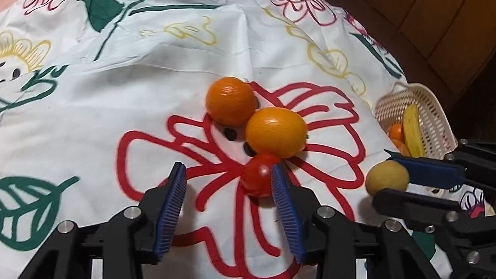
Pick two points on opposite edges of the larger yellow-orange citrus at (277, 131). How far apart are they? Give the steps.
Physical size ≈ 4.4 cm
Edge pixels: (246, 125), (306, 138)
Apparent size = √((306 − 246)² + (138 − 125)²) = 61 px
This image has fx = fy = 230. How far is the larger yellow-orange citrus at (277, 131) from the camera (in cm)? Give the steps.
Depth = focal length × physical size ÷ apparent size = 230 × 4.4 ÷ 61 = 16.6 cm
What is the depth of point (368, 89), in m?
0.356
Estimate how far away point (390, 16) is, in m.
1.535
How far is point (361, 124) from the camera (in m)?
0.185
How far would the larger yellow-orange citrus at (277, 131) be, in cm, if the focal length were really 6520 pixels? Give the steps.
Depth = focal length × physical size ÷ apparent size = 6520 × 4.4 ÷ 61 = 470.3 cm
